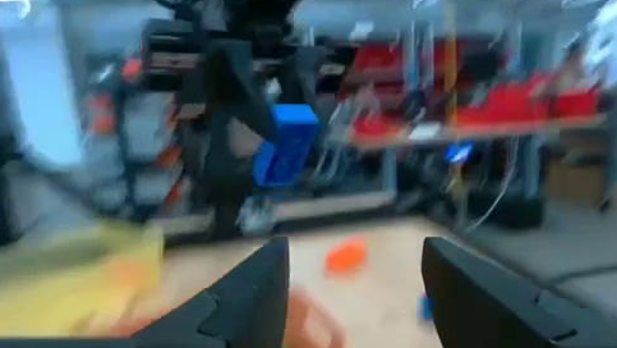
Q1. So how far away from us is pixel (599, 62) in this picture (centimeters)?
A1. 297.9 centimeters

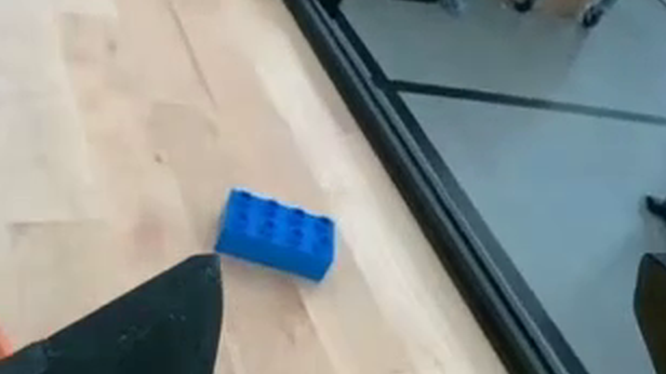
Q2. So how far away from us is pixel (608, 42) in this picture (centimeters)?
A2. 373.9 centimeters

